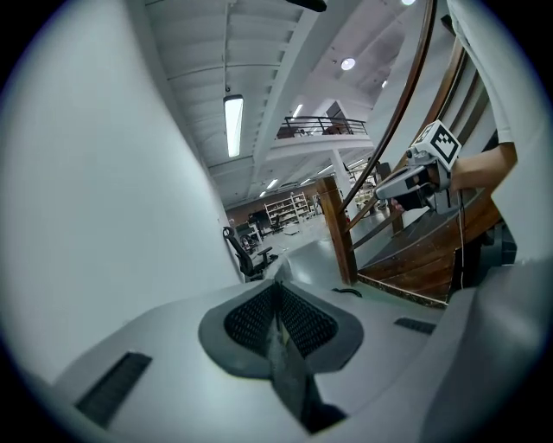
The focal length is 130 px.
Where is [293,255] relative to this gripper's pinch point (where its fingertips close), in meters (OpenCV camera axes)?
(0.411, 0.837, 2.916)

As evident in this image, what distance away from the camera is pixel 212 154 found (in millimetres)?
2268

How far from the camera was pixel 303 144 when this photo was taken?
132.47 inches

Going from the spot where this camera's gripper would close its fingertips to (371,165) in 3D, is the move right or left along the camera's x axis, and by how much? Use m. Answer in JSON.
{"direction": "right", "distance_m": 0.665}

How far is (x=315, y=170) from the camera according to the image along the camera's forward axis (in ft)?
16.599

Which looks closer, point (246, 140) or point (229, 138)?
point (229, 138)

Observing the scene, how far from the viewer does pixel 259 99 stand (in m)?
1.342

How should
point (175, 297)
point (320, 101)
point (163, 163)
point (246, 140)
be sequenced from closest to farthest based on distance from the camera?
point (175, 297) < point (163, 163) < point (246, 140) < point (320, 101)

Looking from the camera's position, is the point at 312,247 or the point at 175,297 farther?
the point at 312,247

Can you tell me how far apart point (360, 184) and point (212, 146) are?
2.343 metres

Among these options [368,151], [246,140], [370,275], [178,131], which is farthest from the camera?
[368,151]

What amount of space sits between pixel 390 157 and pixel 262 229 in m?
4.872

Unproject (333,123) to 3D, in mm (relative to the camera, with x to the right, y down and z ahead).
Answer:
(2149, -3582, 4006)

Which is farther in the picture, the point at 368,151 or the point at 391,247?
the point at 368,151

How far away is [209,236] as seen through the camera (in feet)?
3.631

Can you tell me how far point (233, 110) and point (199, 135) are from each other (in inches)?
36.62

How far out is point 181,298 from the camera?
36.3 cm

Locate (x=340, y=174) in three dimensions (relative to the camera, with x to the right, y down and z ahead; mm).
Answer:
(2023, -1396, 3740)

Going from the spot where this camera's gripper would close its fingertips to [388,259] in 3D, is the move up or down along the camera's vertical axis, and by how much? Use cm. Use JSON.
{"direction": "down", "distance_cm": 31.4}

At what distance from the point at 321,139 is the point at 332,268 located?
3.622 m

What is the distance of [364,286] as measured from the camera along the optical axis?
1.209 m

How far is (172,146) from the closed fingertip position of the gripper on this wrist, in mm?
1104

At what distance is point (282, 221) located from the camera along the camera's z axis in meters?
5.579

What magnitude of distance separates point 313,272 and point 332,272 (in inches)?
12.32

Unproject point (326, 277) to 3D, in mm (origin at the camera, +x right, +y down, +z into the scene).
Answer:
(734, 859, 1732)

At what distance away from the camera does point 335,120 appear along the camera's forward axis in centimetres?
409.7

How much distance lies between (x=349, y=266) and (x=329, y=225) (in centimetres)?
51.3
